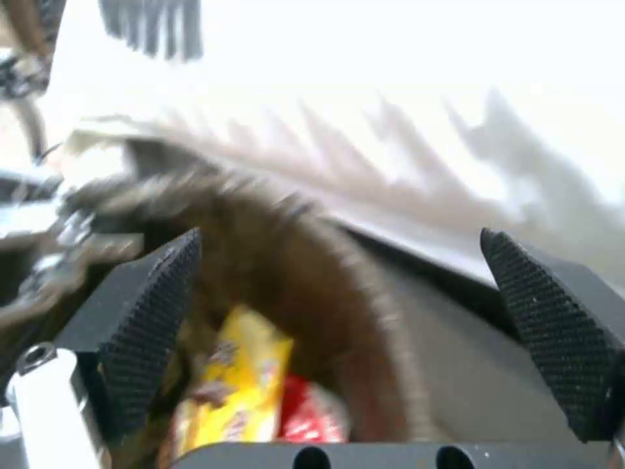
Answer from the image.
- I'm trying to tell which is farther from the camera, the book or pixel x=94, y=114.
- Not visible.
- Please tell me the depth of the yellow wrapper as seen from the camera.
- Roughly 0.247 m.
